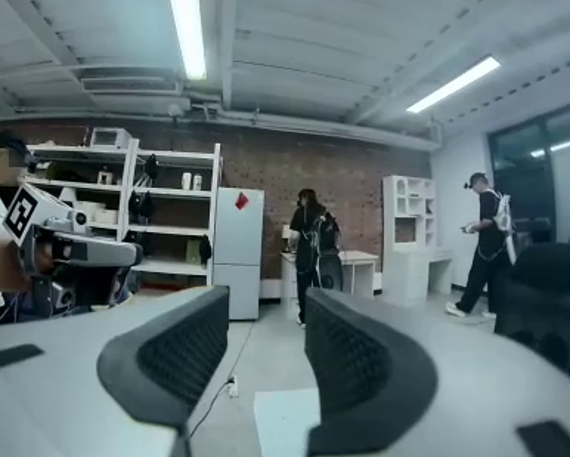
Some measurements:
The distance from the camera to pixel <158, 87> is 198.3 cm.
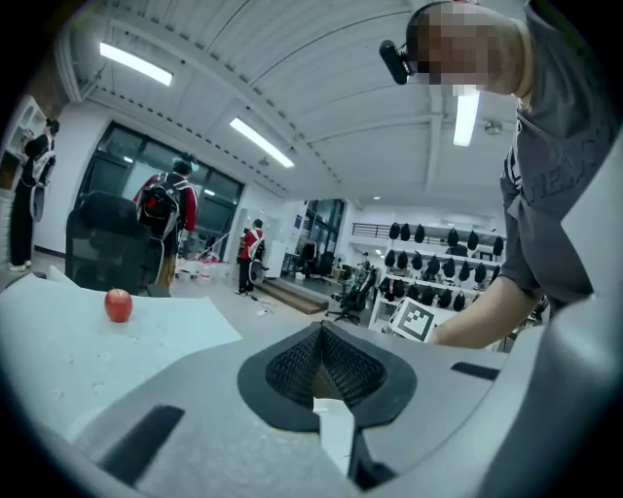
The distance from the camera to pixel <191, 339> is 25.8 cm.
